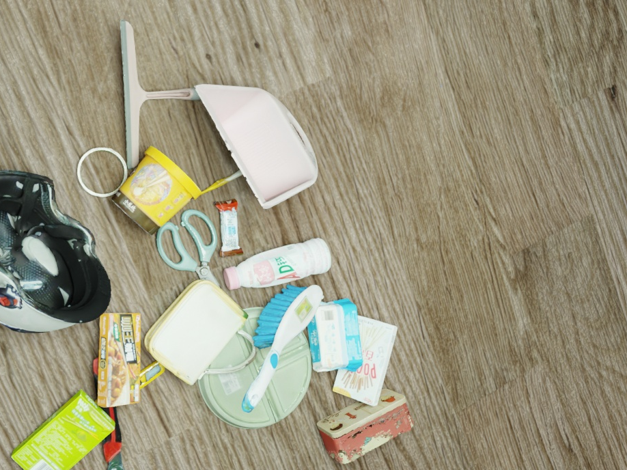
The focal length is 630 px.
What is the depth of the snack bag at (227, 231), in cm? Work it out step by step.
Endpoints: (226, 200), (231, 255)
True size ≈ 10.2 cm
Size in the image = √((231 − 226)² + (255 − 200)²) = 55 px
Distance from the camera = focal length × true size / size in the image = 630 × 10.2 / 55 = 116.8 cm
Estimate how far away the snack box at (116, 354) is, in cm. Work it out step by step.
Endpoints: (120, 313), (118, 405)
True size ≈ 15.7 cm
Size in the image = √((120 − 118)² + (405 − 313)²) = 92 px
Distance from the camera = focal length × true size / size in the image = 630 × 15.7 / 92 = 107.5 cm
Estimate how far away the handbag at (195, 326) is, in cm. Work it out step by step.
Endpoints: (226, 294), (163, 366)
True size ≈ 17.1 cm
Size in the image = √((226 − 163)² + (366 − 294)²) = 96 px
Distance from the camera = focal length × true size / size in the image = 630 × 17.1 / 96 = 112.2 cm
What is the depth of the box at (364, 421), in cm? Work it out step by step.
Endpoints: (324, 446), (407, 404)
True size ≈ 17.8 cm
Size in the image = √((407 − 324)² + (446 − 404)²) = 93 px
Distance from the camera = focal length × true size / size in the image = 630 × 17.8 / 93 = 120.6 cm
